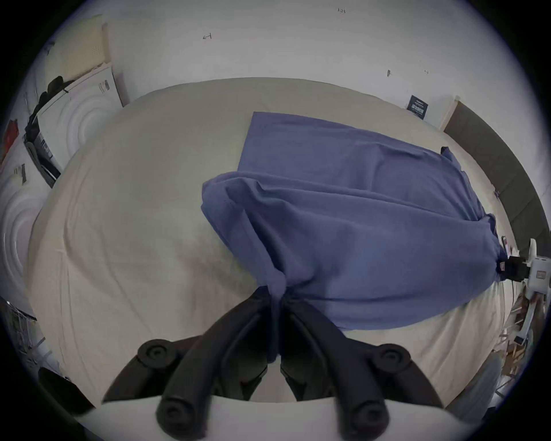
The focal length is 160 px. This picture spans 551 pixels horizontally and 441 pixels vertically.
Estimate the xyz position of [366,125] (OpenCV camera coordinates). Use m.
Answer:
(0.211, -0.223, 0.300)

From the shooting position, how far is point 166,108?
0.334 metres

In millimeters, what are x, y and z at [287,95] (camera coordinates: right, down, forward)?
(32, -358, 373)

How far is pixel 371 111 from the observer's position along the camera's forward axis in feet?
1.284

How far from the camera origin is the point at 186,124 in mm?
258

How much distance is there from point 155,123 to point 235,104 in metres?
0.204

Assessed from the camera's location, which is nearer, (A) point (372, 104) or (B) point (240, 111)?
(B) point (240, 111)

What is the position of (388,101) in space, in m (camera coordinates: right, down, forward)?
(0.679, -0.725, 0.648)

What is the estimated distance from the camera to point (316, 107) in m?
0.329

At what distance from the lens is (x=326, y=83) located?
600 millimetres

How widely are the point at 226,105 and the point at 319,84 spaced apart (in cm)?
51.9

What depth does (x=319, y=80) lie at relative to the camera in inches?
24.78

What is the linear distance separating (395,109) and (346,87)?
0.952 feet

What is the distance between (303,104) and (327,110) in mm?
60

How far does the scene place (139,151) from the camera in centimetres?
21.5

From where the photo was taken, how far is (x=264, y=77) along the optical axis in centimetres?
57.7

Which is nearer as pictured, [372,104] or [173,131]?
[173,131]

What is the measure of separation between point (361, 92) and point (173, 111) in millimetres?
929

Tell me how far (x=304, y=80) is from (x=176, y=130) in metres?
0.677

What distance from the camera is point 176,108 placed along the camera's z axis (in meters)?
0.321
